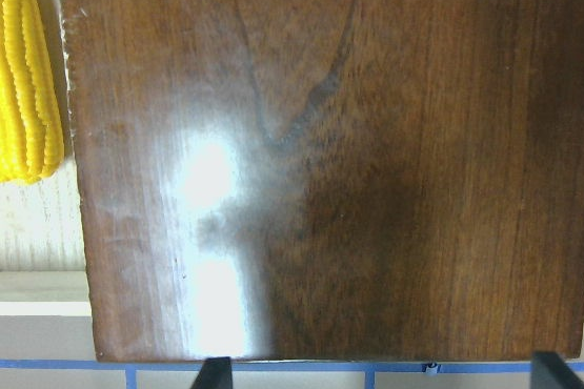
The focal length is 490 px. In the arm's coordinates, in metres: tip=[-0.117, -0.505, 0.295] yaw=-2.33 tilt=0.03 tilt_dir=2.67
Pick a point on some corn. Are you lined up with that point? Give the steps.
Corn: at (32, 135)
Spot straight below the gripper: (363, 277)
Offset right in the picture ≈ -0.193 m
Offset up in the picture ≈ 0.074 m
Picture right, in the arm's axes = (cos(yaw), sin(yaw)) = (cos(-2.33), sin(-2.33)) = (-0.688, -0.725)
Picture up, in the arm's axes = (-sin(yaw), cos(yaw)) = (0.725, -0.688)
Move = offset right * picture right + offset up * picture up = -0.193 * (-0.688, -0.725) + 0.074 * (0.725, -0.688) = (0.186, 0.089) m
Goal = tip + move = (-0.117, -0.505) + (0.186, 0.089) = (0.069, -0.416) m
Distance to move = sqrt(0.186^2 + 0.089^2) = 0.206 m
Lined up (within 0.02 m)? 0.206 >= 0.02, so no
